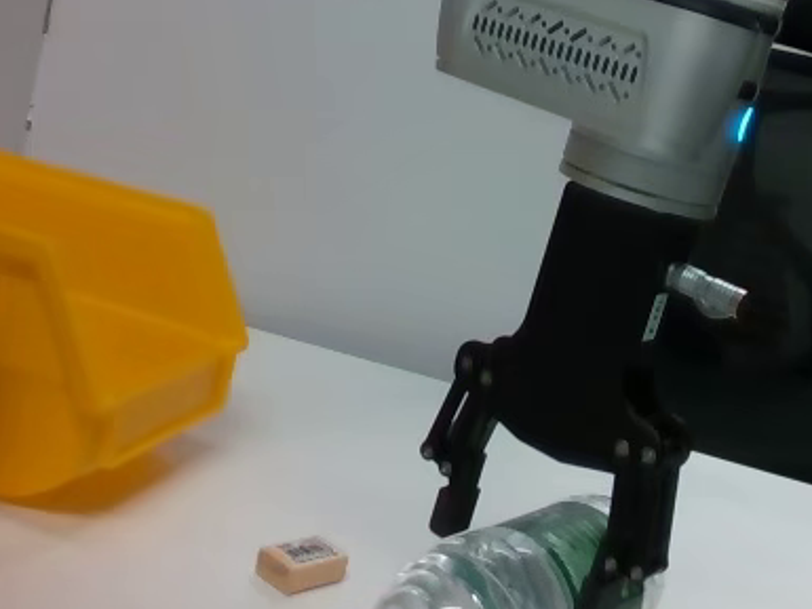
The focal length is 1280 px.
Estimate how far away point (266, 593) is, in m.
0.52
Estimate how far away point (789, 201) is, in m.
2.20
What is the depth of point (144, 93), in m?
0.89
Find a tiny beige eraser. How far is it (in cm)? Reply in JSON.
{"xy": [308, 563], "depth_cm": 52.1}
